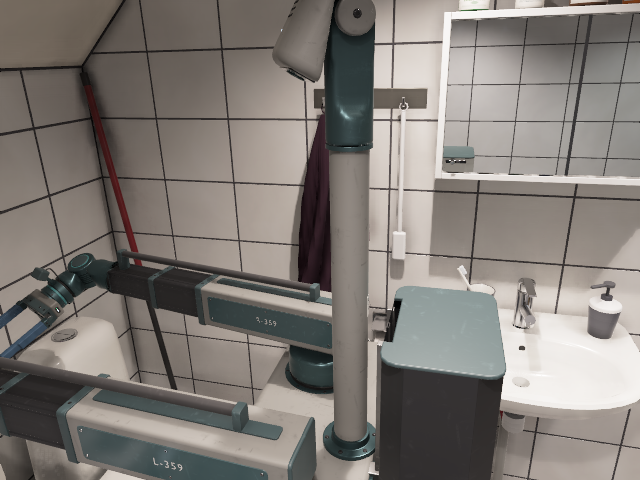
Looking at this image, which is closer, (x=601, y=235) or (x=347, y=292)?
(x=347, y=292)

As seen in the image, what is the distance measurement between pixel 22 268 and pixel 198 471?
108.8 centimetres

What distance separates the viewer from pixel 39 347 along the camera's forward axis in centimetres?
136.9

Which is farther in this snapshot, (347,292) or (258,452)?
(347,292)

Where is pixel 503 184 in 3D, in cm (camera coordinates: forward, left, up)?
(135.3, -51.0, 15.4)

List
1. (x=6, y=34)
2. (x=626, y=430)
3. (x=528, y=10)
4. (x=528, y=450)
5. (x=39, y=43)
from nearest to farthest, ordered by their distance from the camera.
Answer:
(x=528, y=10) < (x=6, y=34) < (x=39, y=43) < (x=626, y=430) < (x=528, y=450)

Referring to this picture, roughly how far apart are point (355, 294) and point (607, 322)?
3.130 feet

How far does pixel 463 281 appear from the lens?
1.48 m

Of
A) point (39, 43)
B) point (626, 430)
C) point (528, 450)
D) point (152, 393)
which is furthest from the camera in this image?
point (528, 450)

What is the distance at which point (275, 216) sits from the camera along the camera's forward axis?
1570 millimetres

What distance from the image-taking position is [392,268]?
1.53m

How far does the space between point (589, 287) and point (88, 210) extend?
5.195 feet

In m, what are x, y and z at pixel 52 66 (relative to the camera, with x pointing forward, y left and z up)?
(1.444, 0.793, 0.514)

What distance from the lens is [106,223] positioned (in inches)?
67.95

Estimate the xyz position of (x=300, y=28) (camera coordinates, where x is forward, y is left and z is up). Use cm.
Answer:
(51.6, 2.1, 22.4)

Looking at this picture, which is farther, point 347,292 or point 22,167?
point 22,167

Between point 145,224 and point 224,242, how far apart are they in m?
0.30

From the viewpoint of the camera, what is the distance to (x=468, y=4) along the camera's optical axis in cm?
110.0

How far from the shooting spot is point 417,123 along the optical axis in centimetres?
135.6

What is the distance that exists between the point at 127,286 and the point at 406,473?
0.73 metres

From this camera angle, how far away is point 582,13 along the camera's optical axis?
103.8 cm

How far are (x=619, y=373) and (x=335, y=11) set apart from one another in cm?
113.1

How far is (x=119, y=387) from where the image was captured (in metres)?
0.64
